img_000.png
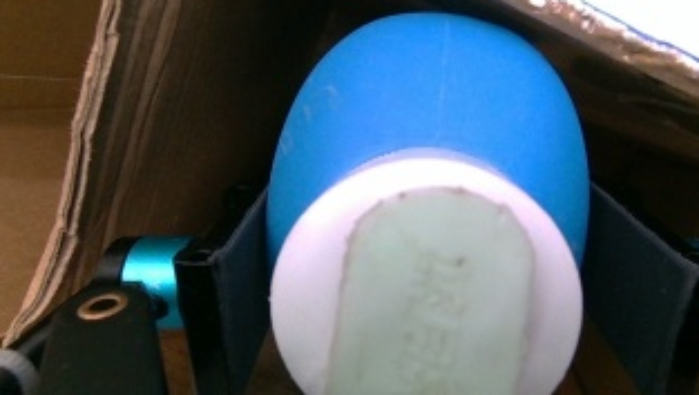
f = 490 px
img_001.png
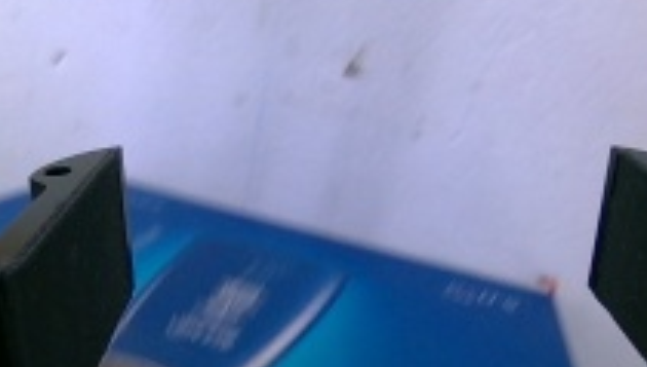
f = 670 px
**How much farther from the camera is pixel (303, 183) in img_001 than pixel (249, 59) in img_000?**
18.3 cm

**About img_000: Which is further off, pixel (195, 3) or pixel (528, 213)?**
pixel (195, 3)

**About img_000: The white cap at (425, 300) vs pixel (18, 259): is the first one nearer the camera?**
yes

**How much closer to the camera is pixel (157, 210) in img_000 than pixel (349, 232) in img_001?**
20.8 cm

